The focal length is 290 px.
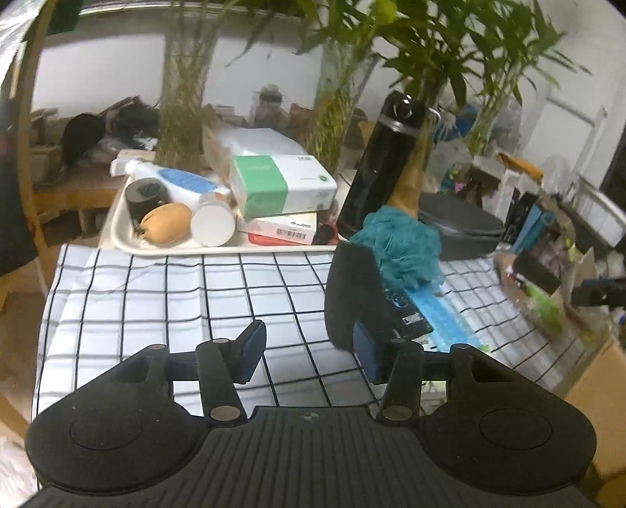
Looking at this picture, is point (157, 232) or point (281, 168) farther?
point (281, 168)

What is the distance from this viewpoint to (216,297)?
0.984ft

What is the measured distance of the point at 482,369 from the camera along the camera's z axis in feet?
0.257

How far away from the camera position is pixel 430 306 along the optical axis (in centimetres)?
36.9

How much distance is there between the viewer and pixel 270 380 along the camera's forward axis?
0.246m

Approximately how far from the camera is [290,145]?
1.547ft

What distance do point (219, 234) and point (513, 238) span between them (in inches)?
27.61

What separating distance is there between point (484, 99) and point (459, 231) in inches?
18.57

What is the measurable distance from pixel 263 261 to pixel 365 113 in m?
0.848

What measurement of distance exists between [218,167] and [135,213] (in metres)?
0.139

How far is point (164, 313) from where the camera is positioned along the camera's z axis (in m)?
0.263

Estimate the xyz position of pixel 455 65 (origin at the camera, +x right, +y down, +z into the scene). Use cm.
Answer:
(29.0, -39.2, 43.0)

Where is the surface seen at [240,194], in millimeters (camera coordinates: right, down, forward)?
(-90, -85, 360)

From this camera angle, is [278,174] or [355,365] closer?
[355,365]

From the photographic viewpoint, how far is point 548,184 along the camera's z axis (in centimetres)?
70.8

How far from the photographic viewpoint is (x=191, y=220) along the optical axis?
1.026ft

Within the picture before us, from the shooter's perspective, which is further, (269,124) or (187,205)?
(269,124)
